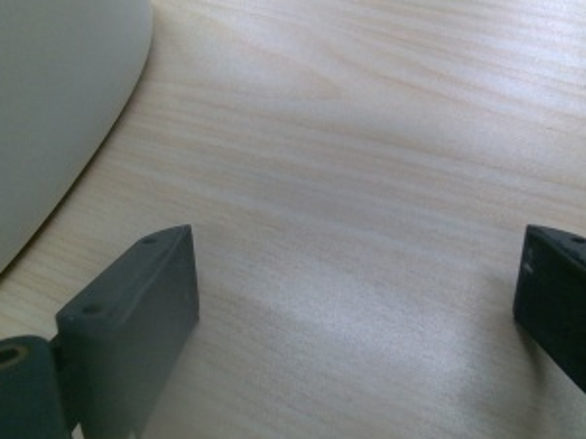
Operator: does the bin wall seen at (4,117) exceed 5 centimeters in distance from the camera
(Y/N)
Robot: Y
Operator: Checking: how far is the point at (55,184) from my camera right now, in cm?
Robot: approx. 13.3 centimeters
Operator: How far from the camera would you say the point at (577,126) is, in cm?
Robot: approx. 14.1 centimeters
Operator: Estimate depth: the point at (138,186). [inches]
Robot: approx. 5.5 inches
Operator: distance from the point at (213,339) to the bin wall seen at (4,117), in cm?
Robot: approx. 7.8 centimeters
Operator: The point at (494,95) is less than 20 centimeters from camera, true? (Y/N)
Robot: Y
